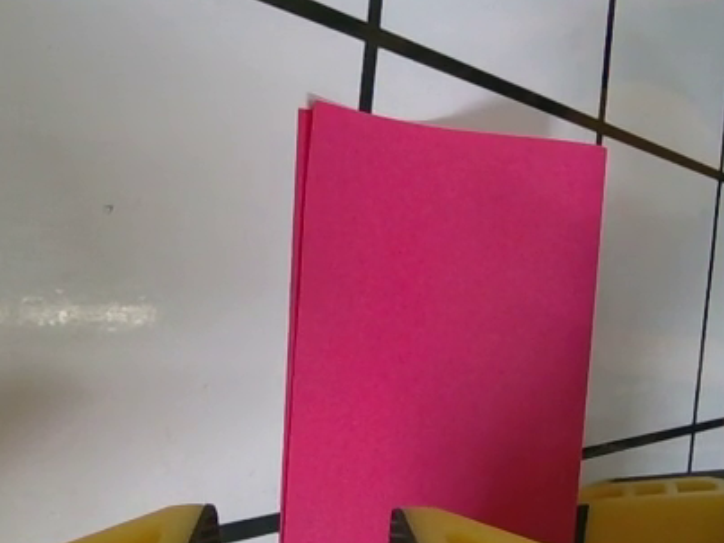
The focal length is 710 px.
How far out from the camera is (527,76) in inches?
7.48

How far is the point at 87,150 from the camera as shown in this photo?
0.11 meters

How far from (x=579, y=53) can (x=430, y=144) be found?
0.241 ft

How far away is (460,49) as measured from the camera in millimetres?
170

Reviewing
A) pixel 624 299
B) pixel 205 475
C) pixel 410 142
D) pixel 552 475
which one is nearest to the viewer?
pixel 205 475

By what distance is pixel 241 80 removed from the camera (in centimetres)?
12.6

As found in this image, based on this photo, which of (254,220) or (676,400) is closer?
(254,220)

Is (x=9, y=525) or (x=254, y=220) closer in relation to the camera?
(x=9, y=525)

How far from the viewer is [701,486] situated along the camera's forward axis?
0.20 m

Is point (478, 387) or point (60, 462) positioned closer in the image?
point (60, 462)

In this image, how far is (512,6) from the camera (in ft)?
0.60

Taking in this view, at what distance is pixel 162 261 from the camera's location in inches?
4.59

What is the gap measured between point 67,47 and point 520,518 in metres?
0.15

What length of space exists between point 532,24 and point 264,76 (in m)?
0.09

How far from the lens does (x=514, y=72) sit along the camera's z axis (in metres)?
0.19

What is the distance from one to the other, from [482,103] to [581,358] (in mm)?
73

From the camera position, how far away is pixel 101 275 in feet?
0.36

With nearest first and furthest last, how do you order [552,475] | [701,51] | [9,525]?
1. [9,525]
2. [552,475]
3. [701,51]

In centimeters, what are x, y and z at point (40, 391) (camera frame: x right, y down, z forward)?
(-4.9, 1.8, 10.3)

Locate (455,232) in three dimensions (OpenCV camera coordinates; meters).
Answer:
(0.021, -0.009, 0.169)

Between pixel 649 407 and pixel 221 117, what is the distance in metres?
0.20

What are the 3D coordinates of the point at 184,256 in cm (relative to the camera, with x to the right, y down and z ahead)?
(-3.1, -0.3, 12.0)

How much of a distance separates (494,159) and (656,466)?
0.508ft
